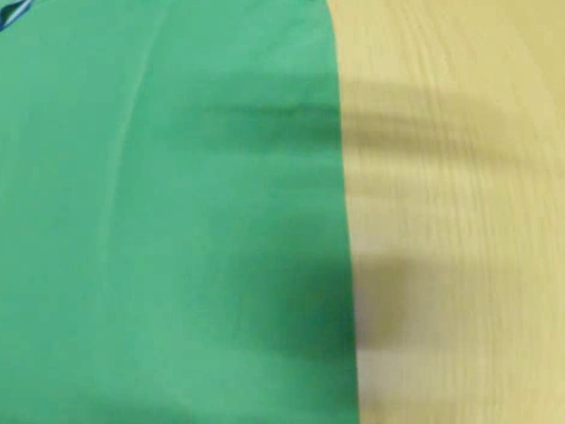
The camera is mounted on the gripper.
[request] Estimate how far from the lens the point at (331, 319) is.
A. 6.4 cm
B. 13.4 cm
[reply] B
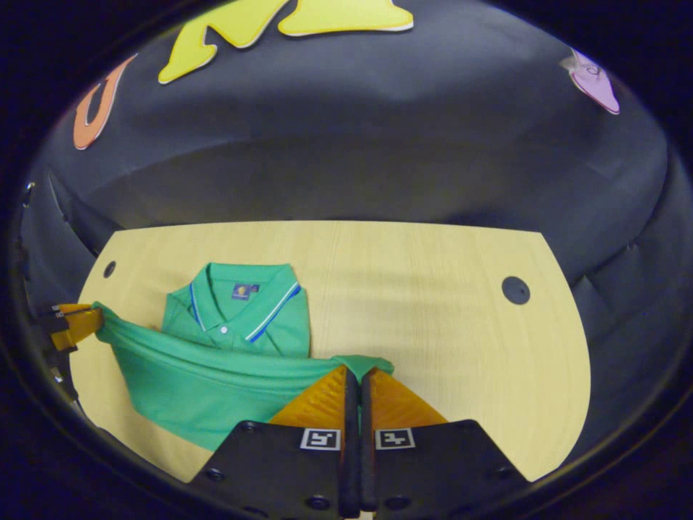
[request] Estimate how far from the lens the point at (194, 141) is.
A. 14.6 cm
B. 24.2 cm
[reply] B
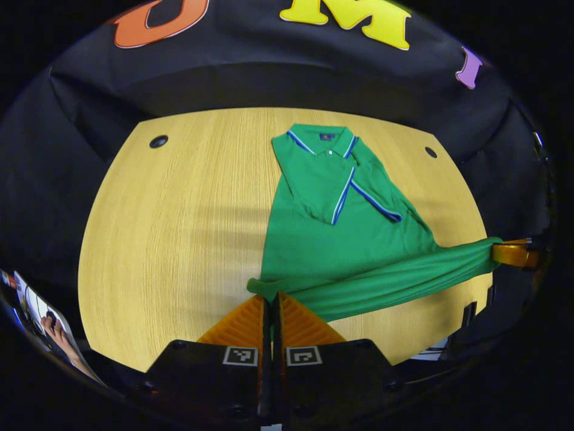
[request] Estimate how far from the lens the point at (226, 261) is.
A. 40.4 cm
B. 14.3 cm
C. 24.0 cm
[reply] C
